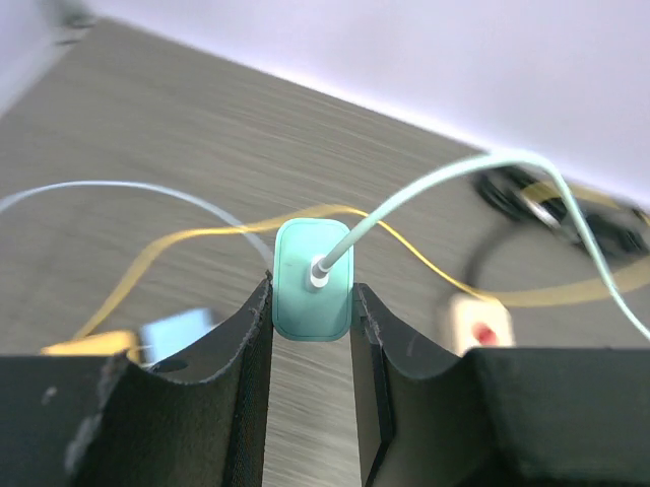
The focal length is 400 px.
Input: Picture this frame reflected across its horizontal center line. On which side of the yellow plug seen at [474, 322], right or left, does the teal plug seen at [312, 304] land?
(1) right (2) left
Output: (2) left
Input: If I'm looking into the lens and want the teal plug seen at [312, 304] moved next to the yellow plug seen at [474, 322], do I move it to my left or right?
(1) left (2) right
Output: (1) left
